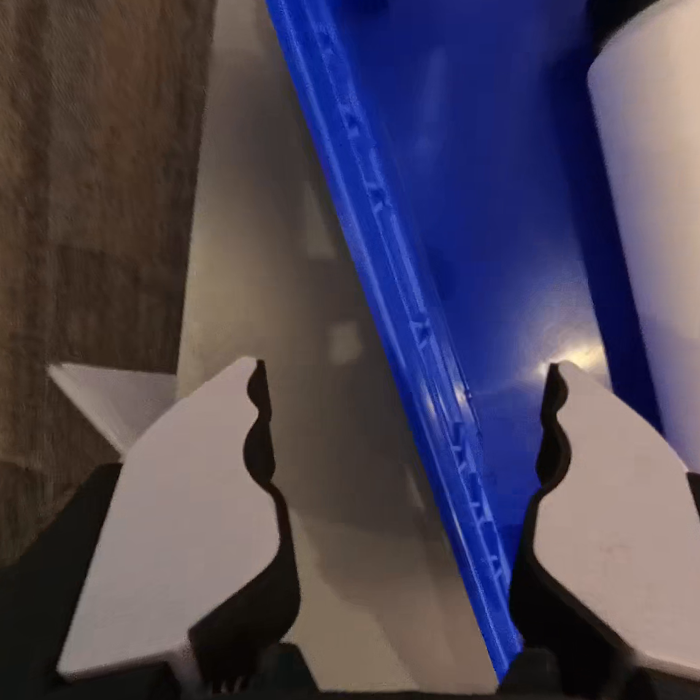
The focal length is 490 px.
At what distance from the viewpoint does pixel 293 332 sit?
0.256 metres

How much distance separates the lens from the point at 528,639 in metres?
0.070

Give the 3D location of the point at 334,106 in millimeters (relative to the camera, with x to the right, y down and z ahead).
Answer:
(-3, -69, 151)

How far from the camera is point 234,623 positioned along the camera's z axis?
0.065 meters

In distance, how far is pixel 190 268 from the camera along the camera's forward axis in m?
0.261

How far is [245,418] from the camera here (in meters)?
0.103

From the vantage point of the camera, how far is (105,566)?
73 mm

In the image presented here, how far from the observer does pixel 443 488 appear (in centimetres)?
14.4

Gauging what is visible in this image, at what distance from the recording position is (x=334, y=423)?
0.260 m

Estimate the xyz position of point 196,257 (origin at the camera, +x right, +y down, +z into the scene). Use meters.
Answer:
(-0.072, -0.043, 0.259)

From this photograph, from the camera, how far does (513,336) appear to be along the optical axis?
0.233m
